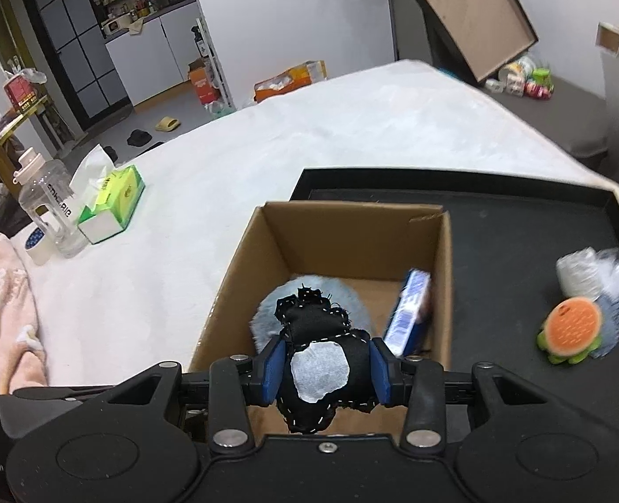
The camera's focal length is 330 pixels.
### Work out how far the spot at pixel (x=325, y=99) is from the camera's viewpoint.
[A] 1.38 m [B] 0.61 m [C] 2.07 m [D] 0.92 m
[B] 0.61 m

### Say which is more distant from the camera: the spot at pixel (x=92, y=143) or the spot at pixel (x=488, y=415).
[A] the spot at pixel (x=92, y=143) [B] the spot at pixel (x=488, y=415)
[A] the spot at pixel (x=92, y=143)

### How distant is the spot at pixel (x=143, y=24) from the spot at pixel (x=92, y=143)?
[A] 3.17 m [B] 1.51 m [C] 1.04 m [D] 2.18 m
[C] 1.04 m

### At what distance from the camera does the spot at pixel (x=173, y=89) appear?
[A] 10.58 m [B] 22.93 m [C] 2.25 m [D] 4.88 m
[C] 2.25 m

